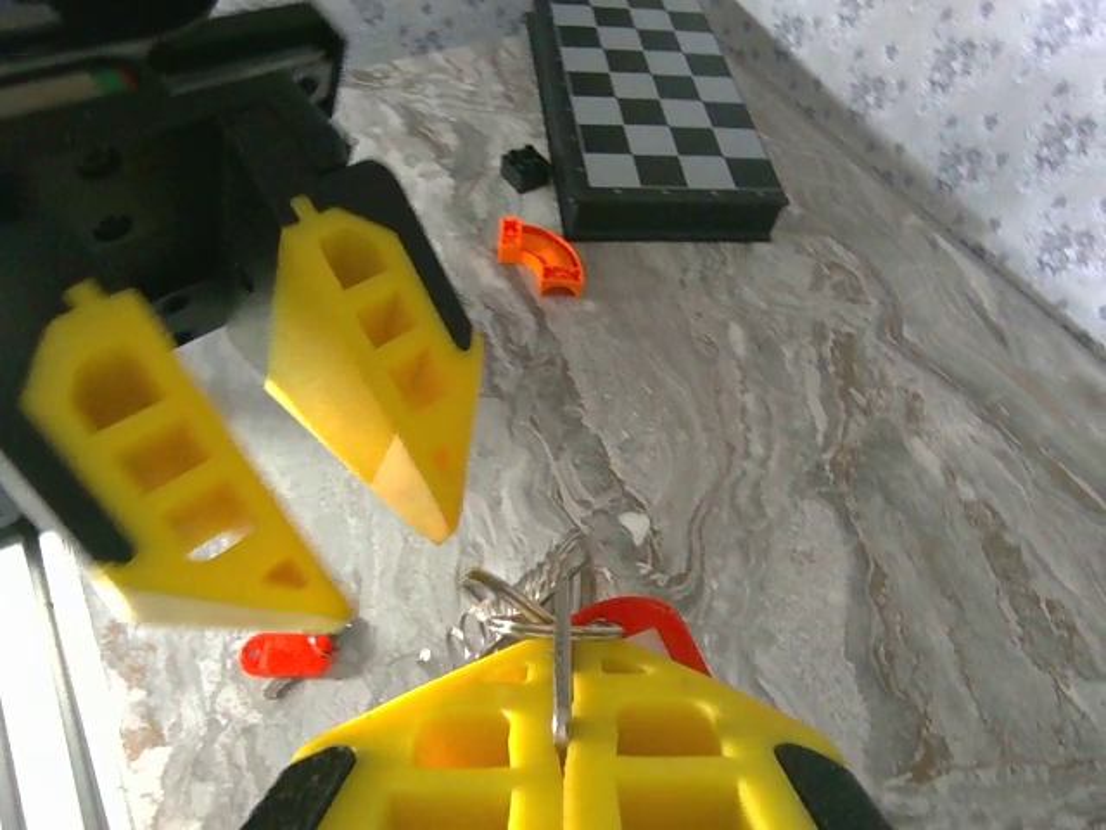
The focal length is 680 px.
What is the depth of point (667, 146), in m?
0.565
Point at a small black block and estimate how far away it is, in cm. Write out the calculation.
Pixel: (524, 168)
Edge pixels: (504, 176), (546, 162)
Size in the image = √((546 − 504)² + (176 − 162)²) = 44 px
Actual size ≈ 3.9 cm
Distance from the camera = focal length × actual size ÷ size in the image = 680 × 3.9 ÷ 44 = 60.3 cm
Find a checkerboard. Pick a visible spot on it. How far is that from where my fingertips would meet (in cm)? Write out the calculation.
Where the fingertips would meet: pixel (562, 671), depth ≈ 9.3 cm
Checkerboard: pixel (650, 130), depth ≈ 57.3 cm
Ahead = object depth − fingertip depth = 57.3 − 9.3 = 48.0 cm
Right of the fingertips ≈ 8.0 cm
Down from the fingertips ≈ -27.9 cm
Straight-line distance = √(ahead² + right² + down²) = √(48.0² + 8.0² + (-27.9)²) = 56.1 cm
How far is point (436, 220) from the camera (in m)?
0.544
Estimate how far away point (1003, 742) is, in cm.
36.9
